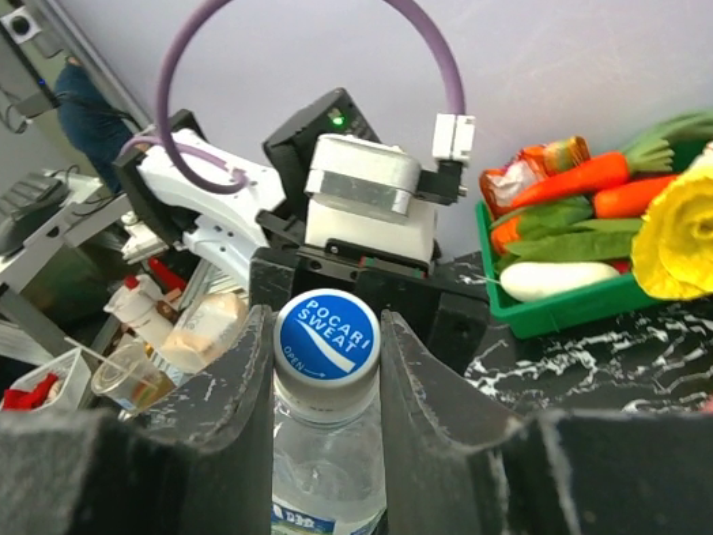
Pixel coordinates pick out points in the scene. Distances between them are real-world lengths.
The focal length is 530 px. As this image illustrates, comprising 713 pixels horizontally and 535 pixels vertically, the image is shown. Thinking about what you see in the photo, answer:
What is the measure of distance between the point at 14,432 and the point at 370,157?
178 millimetres

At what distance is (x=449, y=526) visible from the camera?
0.202ft

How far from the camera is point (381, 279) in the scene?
24.3 cm

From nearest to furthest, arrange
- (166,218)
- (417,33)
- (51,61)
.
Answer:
1. (166,218)
2. (417,33)
3. (51,61)

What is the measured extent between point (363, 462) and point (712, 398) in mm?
479

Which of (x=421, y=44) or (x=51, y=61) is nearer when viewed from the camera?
(x=421, y=44)

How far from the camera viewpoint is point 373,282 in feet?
0.802

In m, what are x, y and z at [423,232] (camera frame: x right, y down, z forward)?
(0.030, -0.016, 0.239)

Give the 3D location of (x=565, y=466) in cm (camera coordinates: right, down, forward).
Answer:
(1.3, 1.2, 3.4)

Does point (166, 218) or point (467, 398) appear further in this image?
point (166, 218)

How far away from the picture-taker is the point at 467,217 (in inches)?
33.00

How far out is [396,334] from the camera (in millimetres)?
120

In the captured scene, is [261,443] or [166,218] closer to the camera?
[261,443]

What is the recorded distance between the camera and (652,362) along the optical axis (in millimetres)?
554

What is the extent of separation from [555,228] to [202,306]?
0.591 meters

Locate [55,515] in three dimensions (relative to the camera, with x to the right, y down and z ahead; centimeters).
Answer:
(-1.8, 1.5, 3.2)

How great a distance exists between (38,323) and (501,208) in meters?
2.144

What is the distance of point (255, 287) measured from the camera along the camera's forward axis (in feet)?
0.794

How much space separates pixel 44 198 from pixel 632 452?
0.832 metres

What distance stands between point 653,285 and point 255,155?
0.577m

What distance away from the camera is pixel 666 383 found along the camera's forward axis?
531 millimetres

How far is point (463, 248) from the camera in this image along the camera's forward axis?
872 mm

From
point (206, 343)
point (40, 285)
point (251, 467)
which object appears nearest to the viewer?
point (251, 467)
